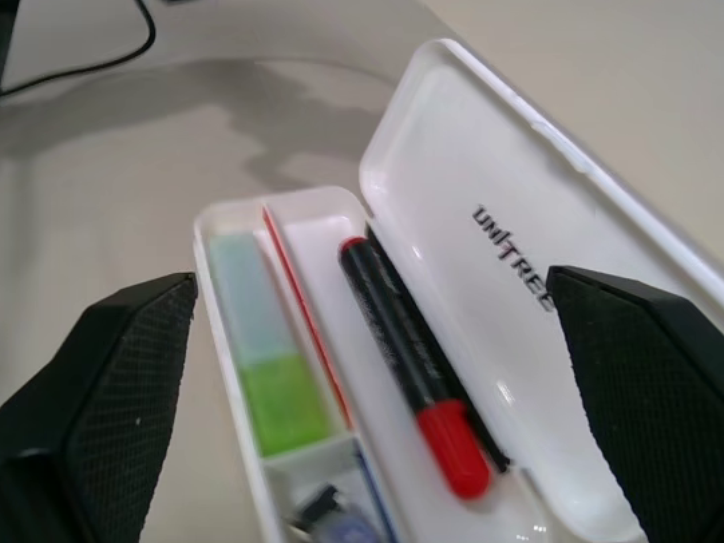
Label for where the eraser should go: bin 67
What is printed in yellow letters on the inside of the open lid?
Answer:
The letters are dark, not yellow; they read UNITREE
what depth is the point at (423, 86) at
Measure in millimetres.
Answer:
245
Is the point at (513, 442) at a shallower depth than the point at (52, 96)?
Answer:
yes
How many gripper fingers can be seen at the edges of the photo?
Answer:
Two
i need the depth for the spot near (336, 538)
Measure in millimetres.
Answer:
172
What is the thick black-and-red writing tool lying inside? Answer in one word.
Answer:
Case
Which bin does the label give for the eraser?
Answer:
Bin 67
how far between the point at (423, 86) and the spot near (336, 538)
Measure in millimetres.
Answer:
191
